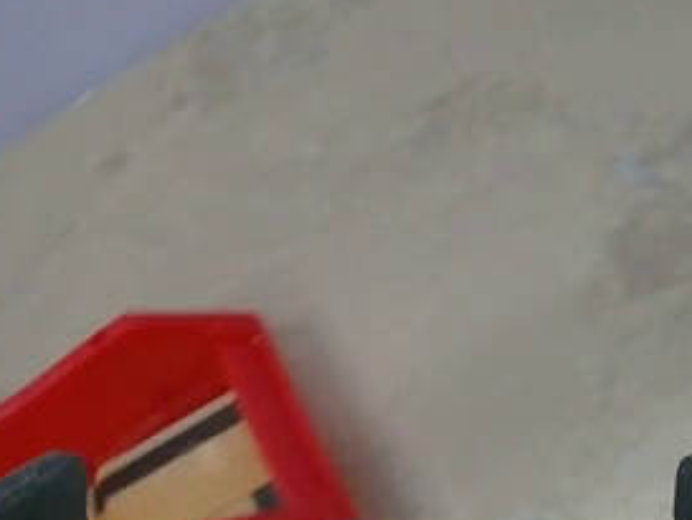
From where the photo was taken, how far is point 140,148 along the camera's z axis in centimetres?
60.4

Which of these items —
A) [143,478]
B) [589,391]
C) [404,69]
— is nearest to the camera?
[589,391]

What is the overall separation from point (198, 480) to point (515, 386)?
154 millimetres

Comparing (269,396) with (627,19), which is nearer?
(269,396)

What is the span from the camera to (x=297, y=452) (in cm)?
41.7

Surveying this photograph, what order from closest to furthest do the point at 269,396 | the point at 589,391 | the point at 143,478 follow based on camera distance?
the point at 589,391 < the point at 269,396 < the point at 143,478

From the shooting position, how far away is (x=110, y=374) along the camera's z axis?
44.2 cm

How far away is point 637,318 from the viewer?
1.374 ft

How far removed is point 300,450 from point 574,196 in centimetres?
17.2

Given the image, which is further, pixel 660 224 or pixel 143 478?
pixel 143 478

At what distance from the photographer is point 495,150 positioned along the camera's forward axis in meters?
0.494

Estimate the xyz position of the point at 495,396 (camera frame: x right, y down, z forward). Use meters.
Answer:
(0.065, 0.060, 0.428)

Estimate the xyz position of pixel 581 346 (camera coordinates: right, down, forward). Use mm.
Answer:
(101, 37, 423)

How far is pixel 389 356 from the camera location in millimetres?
462

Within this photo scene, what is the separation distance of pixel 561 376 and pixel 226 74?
0.957ft

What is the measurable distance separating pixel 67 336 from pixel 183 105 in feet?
0.505

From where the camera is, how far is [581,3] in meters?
0.518

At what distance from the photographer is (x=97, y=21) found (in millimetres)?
623

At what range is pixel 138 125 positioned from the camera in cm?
61.6

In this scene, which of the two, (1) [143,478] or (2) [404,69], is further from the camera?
(2) [404,69]

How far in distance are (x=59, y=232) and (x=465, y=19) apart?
0.864 feet

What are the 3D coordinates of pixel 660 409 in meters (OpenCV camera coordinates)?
(0.127, 0.061, 0.395)

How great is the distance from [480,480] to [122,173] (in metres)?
0.302
